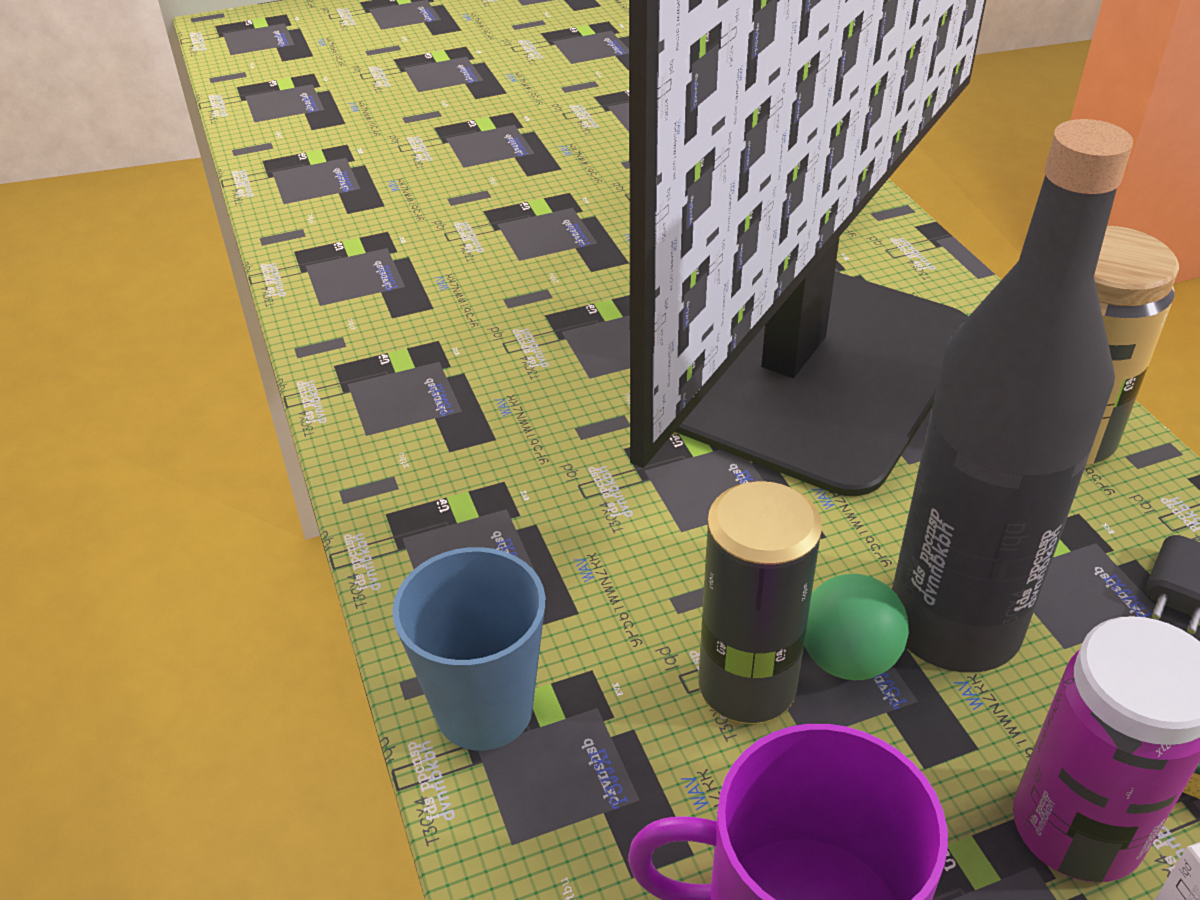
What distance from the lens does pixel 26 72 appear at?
8.521 ft

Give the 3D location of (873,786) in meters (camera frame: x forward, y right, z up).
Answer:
(0.528, 0.121, -0.149)

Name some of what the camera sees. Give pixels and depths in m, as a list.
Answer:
- bottle (1014, 421): 0.532 m
- mug (811, 824): 0.567 m

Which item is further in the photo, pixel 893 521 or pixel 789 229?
pixel 893 521

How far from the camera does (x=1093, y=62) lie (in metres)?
2.11

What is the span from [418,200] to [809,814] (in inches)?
25.92

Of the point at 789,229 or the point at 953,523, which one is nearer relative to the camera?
the point at 953,523

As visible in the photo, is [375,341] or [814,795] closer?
[814,795]

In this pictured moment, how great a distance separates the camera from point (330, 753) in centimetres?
160.6

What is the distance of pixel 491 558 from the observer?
1.994 ft

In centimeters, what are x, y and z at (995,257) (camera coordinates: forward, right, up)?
(244.6, 81.3, 39.5)

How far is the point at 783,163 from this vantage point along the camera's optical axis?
63.2 centimetres

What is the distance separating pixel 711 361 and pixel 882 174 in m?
0.25

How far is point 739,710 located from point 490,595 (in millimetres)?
143

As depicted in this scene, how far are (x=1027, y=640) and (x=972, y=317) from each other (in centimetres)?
21.7

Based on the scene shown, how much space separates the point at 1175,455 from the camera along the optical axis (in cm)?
77.5

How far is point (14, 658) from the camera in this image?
5.690 ft

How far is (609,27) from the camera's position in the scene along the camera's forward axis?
1.28 metres
